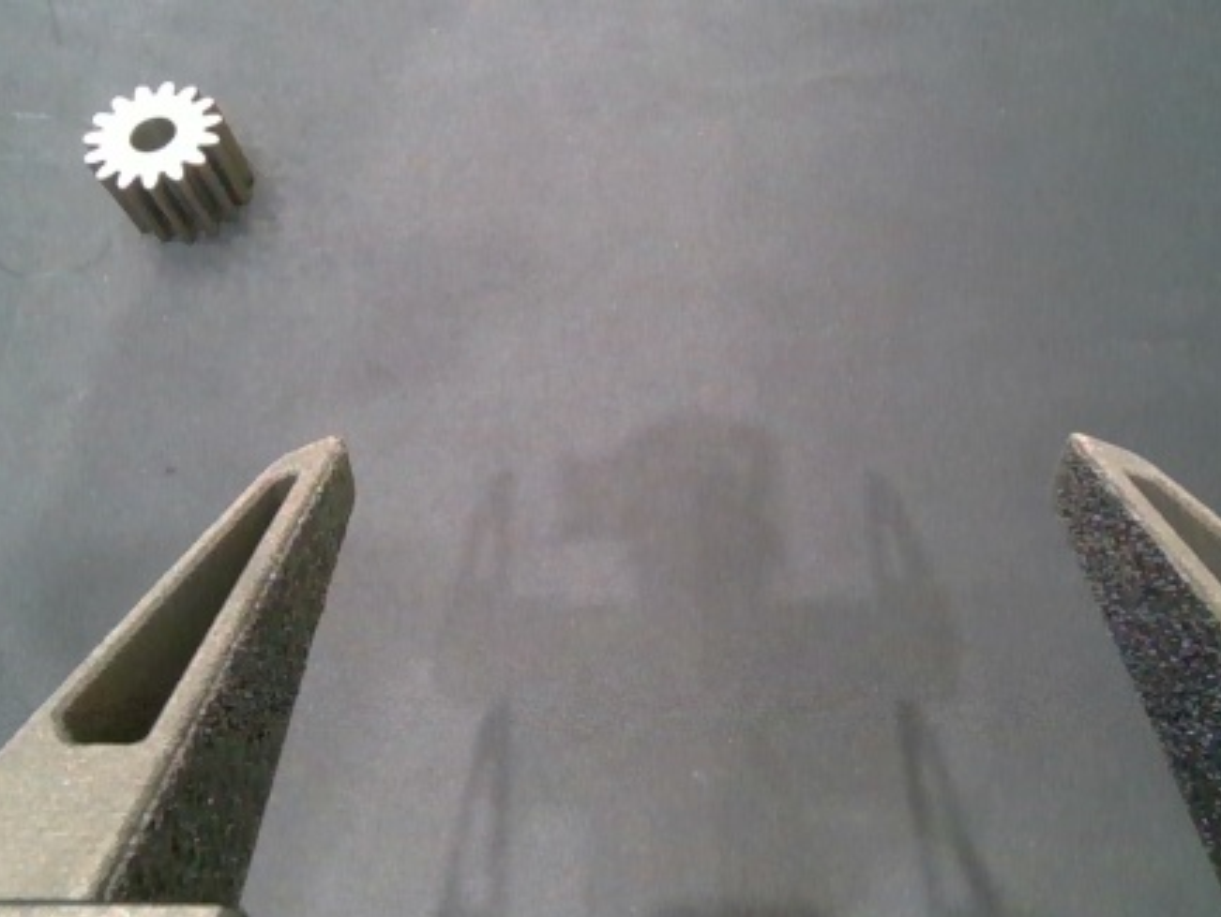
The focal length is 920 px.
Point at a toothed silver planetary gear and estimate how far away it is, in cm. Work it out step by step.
Pixel: (173, 170)
Edge pixels: (119, 204), (221, 116)
Span in pixels = sqrt((221 - 119)**2 + (204 - 116)**2) = 135 px
True span ~ 4.1 cm
Distance = focal length * true span / span in pixels = 920 * 4.1 / 135 = 27.9 cm
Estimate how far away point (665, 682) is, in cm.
23.4
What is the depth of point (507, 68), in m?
0.318
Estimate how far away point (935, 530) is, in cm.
24.8
